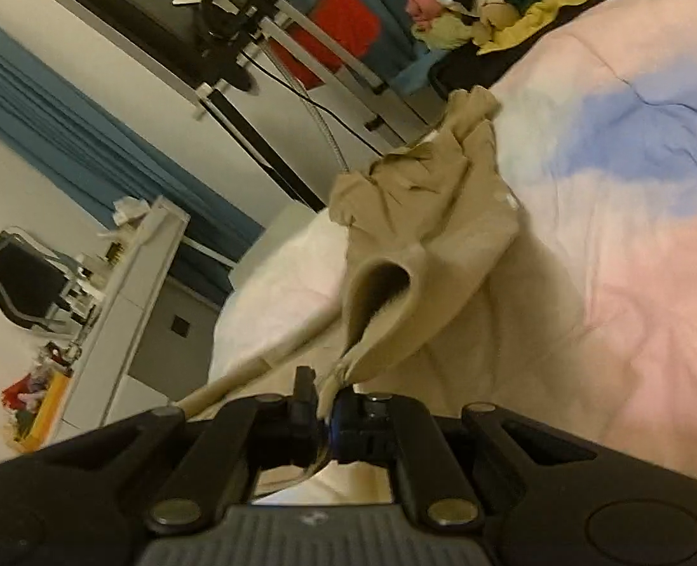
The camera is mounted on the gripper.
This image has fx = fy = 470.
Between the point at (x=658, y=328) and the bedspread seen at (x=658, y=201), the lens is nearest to the point at (x=658, y=328).
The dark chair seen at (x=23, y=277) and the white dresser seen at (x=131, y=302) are twenty inches apart.
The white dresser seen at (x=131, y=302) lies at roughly fifty-eight inches from the camera.
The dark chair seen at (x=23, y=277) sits fifty-eight inches from the camera.
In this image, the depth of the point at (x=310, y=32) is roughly forty-three inches.
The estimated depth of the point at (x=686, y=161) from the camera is fourteen inches.
